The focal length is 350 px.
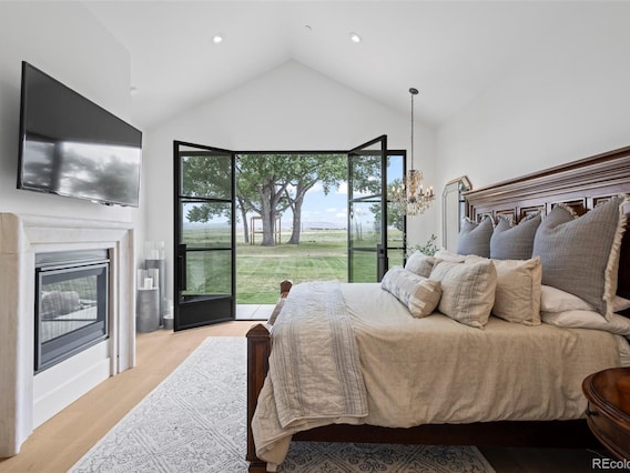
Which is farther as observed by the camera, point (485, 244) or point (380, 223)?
point (380, 223)

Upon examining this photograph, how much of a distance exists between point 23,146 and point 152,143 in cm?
296

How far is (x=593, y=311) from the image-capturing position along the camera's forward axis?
5.80 feet

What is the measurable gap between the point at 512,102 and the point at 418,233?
2.18 metres

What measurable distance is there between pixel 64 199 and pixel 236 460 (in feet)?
7.08

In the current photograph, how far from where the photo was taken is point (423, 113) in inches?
179

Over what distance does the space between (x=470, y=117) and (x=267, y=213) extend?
537cm

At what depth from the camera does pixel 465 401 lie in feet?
5.47

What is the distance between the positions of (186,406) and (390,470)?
1.45m

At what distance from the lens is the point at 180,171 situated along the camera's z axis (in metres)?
4.43

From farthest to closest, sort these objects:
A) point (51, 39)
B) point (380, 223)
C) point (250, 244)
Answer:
point (250, 244) > point (380, 223) > point (51, 39)

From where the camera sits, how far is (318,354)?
168cm

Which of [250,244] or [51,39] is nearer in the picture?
[51,39]

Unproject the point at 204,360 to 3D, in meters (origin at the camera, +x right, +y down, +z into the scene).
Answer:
(-1.06, 1.19, 3.34)

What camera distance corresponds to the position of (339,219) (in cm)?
812

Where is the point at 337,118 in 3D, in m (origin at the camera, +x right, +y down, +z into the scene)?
(0.31, -1.64, 4.84)

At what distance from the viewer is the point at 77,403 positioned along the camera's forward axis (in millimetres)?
2529

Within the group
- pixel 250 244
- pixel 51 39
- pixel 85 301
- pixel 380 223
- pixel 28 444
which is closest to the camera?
pixel 28 444

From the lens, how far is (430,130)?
191 inches

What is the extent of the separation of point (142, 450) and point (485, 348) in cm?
193

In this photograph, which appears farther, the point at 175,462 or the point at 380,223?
the point at 380,223

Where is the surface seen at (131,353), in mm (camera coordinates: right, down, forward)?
(-1700, 1084, 3204)

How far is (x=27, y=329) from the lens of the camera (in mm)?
2122
